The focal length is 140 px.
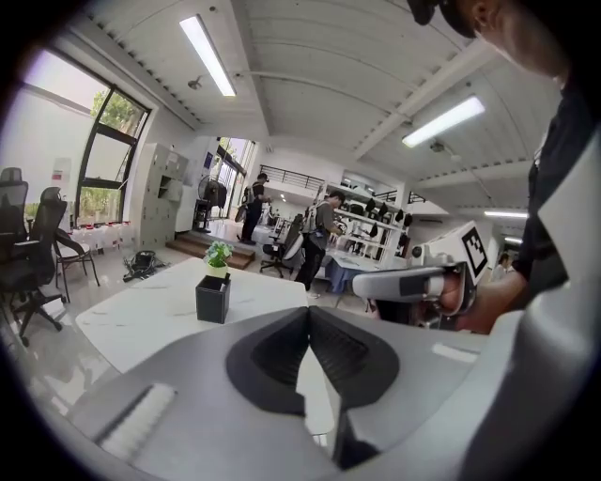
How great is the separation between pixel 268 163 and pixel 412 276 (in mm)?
5871

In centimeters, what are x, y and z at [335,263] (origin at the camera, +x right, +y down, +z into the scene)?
(51.7, 37.8, 212.4)

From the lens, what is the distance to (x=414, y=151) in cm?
195.6

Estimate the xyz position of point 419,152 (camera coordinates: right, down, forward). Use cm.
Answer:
(215.8, -159.4, 191.7)

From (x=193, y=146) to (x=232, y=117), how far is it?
1320mm

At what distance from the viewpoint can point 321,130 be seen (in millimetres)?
2303

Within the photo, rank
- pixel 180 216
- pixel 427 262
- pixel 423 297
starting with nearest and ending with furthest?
1. pixel 423 297
2. pixel 427 262
3. pixel 180 216

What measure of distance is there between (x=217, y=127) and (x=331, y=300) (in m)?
4.376

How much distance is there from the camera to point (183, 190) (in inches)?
93.51

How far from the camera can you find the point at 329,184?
7.722ft

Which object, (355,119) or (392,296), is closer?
(392,296)

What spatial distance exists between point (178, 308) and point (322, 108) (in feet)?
8.943

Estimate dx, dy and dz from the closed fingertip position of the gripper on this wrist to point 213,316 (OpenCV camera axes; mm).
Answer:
(-274, 179, 244)

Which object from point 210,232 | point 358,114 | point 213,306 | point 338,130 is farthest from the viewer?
point 210,232

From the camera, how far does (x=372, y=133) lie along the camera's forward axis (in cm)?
194.3

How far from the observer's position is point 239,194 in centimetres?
534.3

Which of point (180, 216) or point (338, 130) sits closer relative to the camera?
point (338, 130)

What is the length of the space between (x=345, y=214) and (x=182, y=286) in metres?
2.426

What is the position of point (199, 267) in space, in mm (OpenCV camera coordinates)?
(-543, 150, 648)

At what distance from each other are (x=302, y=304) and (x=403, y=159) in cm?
336.3

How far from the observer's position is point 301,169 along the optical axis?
16.764 ft

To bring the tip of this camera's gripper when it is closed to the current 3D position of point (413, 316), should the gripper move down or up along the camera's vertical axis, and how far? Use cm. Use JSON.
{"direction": "down", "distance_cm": 5.0}

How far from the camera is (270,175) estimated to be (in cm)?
507.9

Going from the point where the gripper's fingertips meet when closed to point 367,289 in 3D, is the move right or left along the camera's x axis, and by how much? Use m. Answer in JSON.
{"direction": "right", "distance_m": 0.060}

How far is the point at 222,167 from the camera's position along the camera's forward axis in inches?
167.99

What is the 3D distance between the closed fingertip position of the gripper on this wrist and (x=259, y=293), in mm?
565
